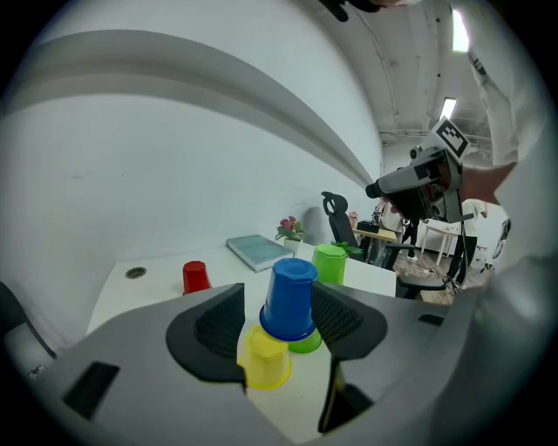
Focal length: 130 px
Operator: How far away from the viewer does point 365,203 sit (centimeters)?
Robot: Around 248.3 centimeters.
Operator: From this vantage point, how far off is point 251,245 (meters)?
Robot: Close to 0.517 meters.
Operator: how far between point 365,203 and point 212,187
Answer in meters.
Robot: Somewhere around 2.927 meters.
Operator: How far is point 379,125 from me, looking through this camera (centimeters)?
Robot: It's 247.0 centimeters away.
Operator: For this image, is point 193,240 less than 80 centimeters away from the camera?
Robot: yes
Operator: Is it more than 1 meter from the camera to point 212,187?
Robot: no
